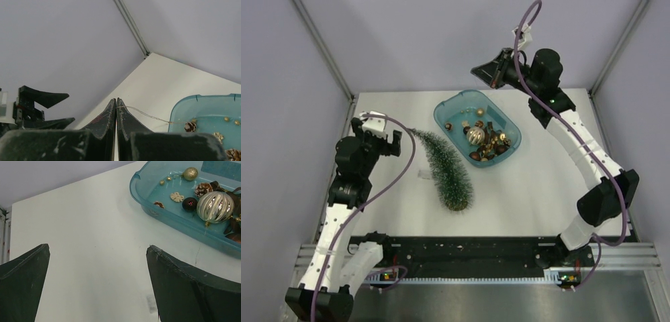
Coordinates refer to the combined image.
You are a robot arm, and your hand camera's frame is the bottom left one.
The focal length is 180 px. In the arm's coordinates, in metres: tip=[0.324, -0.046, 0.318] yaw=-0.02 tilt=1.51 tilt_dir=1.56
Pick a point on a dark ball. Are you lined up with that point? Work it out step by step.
Dark ball: pixel (190, 203)
Going straight down, the gripper lands at: (127, 316)
Error right in the image ≈ 0.188 m
Error up in the image ≈ 0.250 m
Image right, in the arm's axes = (cos(yaw), sin(yaw)) = (cos(-0.02), sin(-0.02)) = (1.000, -0.020)
Image up, in the arm's axes = (-sin(yaw), cos(yaw)) = (0.020, 1.000)
Move = error right · image right + error up · image up = 0.188 · (1.000, -0.020) + 0.250 · (0.020, 1.000) = (0.193, 0.246) m
Target = tip + move = (0.324, -0.046) + (0.193, 0.246) = (0.517, 0.200) m
Length of the move = √(0.193² + 0.246²) = 0.313 m
Lined up (within 0.02 m)? 0.313 ≥ 0.02, so no
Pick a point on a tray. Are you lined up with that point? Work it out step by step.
Tray: pixel (139, 191)
Going straight down, the gripper lands at: (127, 316)
Error right in the image ≈ 0.067 m
Error up in the image ≈ 0.297 m
Image right, in the arm's axes = (cos(yaw), sin(yaw)) = (cos(-0.02), sin(-0.02)) = (1.000, -0.020)
Image up, in the arm's axes = (-sin(yaw), cos(yaw)) = (0.020, 1.000)
Move = error right · image right + error up · image up = 0.067 · (1.000, -0.020) + 0.297 · (0.020, 1.000) = (0.073, 0.296) m
Target = tip + move = (0.324, -0.046) + (0.073, 0.296) = (0.397, 0.250) m
Length of the move = √(0.073² + 0.296²) = 0.305 m
Lined up (within 0.02 m)? 0.305 ≥ 0.02, so no
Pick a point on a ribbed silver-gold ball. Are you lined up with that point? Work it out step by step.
Ribbed silver-gold ball: pixel (215, 207)
Going straight down, the gripper lands at: (127, 316)
Error right in the image ≈ 0.224 m
Error up in the image ≈ 0.204 m
Image right, in the arm's axes = (cos(yaw), sin(yaw)) = (cos(-0.02), sin(-0.02)) = (1.000, -0.020)
Image up, in the arm's axes = (-sin(yaw), cos(yaw)) = (0.020, 1.000)
Move = error right · image right + error up · image up = 0.224 · (1.000, -0.020) + 0.204 · (0.020, 1.000) = (0.228, 0.200) m
Target = tip + move = (0.324, -0.046) + (0.228, 0.200) = (0.552, 0.154) m
Length of the move = √(0.228² + 0.200²) = 0.303 m
Lined up (within 0.02 m)? 0.303 ≥ 0.02, so no
